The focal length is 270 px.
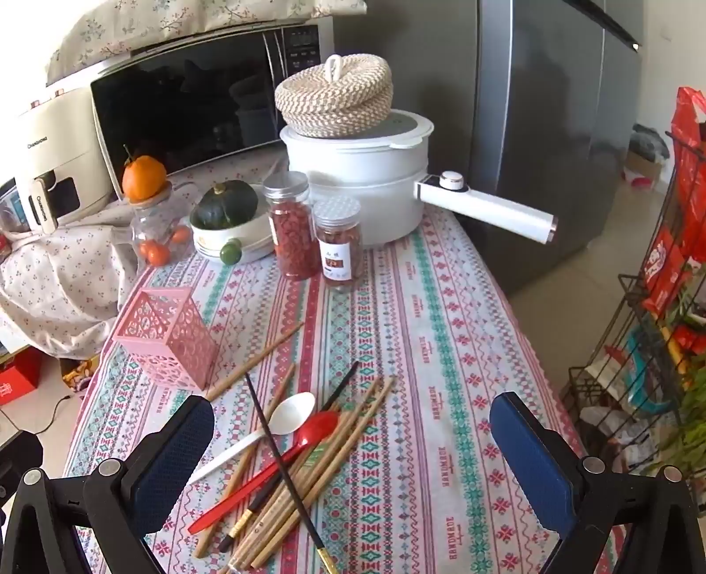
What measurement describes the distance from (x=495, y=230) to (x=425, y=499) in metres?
0.529

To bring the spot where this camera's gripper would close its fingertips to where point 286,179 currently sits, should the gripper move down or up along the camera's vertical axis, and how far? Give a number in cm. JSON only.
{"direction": "up", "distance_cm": 18.5}

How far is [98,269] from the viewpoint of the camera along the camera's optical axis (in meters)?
0.535

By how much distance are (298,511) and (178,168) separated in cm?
60.3

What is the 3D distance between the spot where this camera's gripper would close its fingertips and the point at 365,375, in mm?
230

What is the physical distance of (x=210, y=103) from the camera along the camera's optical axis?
0.492m

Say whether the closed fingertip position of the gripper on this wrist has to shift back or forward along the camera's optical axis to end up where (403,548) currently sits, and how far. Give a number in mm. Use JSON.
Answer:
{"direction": "forward", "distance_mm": 82}

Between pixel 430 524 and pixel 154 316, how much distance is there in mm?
365

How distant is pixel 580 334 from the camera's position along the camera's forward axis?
2.505ft

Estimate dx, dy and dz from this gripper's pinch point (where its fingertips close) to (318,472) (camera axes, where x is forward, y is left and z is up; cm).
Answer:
(13.5, 3.4, -12.2)

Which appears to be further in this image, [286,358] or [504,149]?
[504,149]

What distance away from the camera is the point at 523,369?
335mm

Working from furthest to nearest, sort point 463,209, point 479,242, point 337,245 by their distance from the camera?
point 479,242
point 463,209
point 337,245

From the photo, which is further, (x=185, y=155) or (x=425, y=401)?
(x=185, y=155)

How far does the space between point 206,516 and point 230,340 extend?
224mm

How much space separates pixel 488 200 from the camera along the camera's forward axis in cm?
41.5

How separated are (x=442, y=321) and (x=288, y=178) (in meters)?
0.267

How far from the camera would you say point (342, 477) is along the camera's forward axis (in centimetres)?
26.6

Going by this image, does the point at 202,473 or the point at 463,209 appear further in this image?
the point at 463,209

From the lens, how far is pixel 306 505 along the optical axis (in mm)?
243

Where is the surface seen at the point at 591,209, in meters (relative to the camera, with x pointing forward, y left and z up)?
(0.872, -0.806, 0.299)

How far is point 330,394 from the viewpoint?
337 millimetres

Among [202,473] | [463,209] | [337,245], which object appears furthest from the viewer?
[463,209]

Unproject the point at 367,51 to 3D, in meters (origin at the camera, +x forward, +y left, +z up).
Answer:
(0.641, -0.030, 0.607)

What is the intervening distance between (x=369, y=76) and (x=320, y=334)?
1.129 ft

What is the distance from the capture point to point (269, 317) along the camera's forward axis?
1.386ft

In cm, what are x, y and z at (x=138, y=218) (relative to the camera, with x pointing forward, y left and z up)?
(46.4, 37.5, 13.6)
